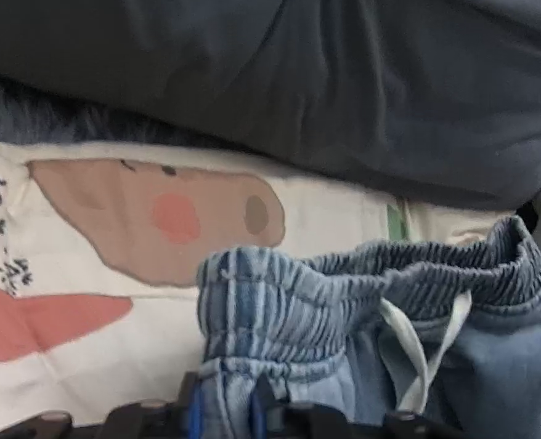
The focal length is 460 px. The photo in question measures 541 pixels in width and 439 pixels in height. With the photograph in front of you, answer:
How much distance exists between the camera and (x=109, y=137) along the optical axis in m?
0.302

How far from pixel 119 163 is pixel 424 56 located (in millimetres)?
262

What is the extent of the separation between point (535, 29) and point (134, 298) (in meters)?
0.427

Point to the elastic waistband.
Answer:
[350,297]

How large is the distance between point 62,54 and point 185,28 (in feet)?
0.243

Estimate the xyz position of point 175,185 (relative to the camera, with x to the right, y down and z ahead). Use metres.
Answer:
(-0.064, -0.024, 0.303)

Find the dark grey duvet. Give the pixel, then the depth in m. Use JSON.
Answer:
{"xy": [259, 15], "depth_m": 0.272}

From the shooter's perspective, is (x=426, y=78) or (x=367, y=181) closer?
(x=426, y=78)

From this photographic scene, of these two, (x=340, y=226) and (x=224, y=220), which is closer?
(x=224, y=220)

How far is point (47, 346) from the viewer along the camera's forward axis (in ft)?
0.628

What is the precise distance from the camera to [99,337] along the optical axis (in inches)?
8.42

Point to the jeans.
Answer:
(444, 364)

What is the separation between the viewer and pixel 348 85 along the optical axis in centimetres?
34.1

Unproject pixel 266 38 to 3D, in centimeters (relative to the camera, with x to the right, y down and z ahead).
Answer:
(0.0, -12.1, 28.8)

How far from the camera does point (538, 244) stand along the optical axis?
546 millimetres

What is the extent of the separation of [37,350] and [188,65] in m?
0.189

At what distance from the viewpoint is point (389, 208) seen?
48.2 cm

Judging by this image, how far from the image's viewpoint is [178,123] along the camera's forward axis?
1.061ft

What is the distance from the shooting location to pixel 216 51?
0.894 ft
